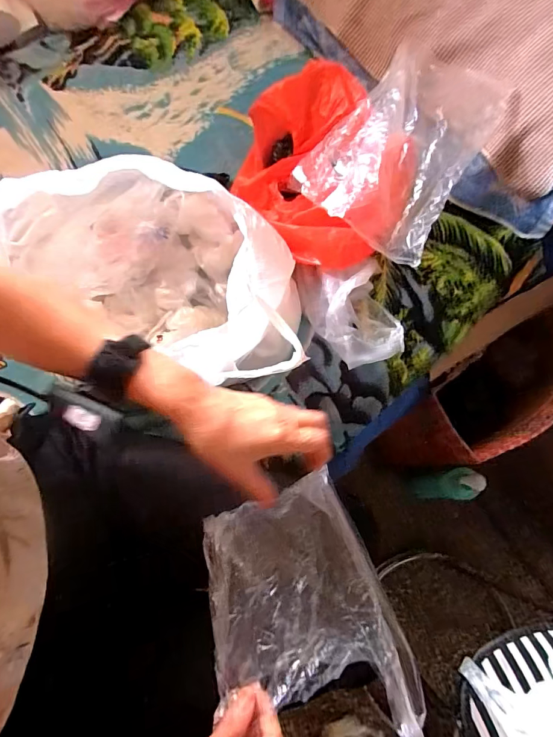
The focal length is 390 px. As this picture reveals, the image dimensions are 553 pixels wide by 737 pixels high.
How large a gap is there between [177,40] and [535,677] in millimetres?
1085

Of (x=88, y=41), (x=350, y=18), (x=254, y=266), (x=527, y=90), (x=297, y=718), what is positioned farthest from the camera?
(x=297, y=718)

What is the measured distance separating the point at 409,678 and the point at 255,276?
455mm

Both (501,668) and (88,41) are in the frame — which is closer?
(501,668)

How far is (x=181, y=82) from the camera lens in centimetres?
69.2

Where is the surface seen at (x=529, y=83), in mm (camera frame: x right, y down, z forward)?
(345, -389, 538)

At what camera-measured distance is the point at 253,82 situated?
2.257 feet

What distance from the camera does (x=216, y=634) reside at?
37.6 cm

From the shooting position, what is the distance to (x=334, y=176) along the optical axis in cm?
52.8

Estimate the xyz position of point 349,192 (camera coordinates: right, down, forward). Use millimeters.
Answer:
(93, -226, 507)

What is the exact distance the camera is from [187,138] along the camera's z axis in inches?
26.66

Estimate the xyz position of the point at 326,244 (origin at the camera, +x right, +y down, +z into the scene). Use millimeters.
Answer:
(68, -169, 537)

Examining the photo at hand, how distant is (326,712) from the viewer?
845mm

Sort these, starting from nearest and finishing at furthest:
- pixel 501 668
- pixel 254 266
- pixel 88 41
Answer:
pixel 254 266 → pixel 501 668 → pixel 88 41

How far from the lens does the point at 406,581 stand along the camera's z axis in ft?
2.990

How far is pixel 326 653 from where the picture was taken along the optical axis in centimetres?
38.9

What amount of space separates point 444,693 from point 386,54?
48.27 inches

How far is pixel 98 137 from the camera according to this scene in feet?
2.170

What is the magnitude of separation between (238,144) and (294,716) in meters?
1.147

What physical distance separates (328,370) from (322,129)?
37.1 cm

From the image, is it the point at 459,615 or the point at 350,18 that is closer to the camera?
the point at 350,18

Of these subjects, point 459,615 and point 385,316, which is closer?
point 385,316

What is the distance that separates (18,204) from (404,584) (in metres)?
1.018
